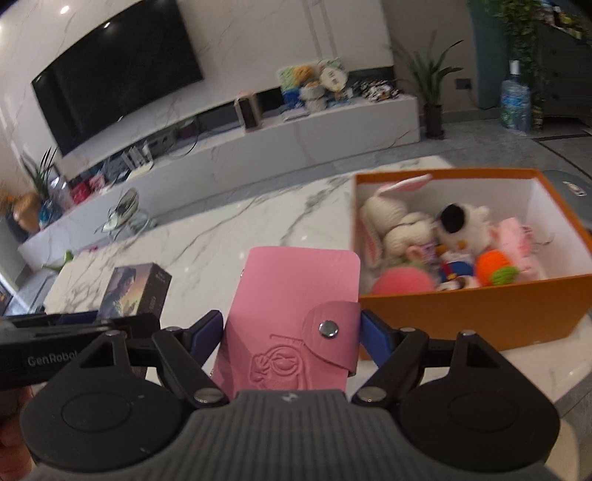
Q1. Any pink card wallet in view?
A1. Yep

